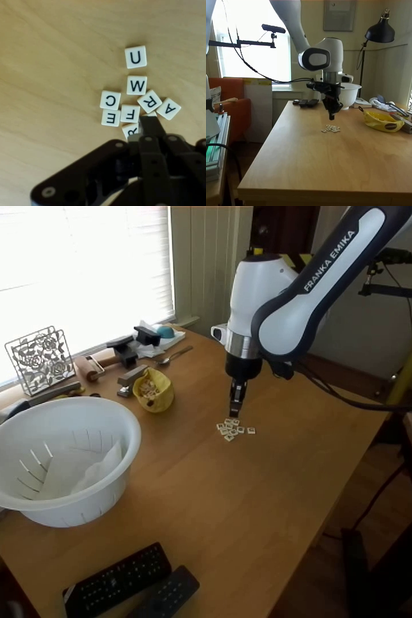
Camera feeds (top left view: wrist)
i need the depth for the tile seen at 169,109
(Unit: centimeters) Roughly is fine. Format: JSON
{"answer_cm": 21}

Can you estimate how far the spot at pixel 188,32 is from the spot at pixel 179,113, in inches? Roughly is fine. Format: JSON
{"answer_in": 3}

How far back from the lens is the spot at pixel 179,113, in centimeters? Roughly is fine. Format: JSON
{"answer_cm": 22}

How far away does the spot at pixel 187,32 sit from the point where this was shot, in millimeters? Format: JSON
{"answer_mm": 186}

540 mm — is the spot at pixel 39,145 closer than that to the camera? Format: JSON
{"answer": true}

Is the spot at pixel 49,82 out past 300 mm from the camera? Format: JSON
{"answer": false}

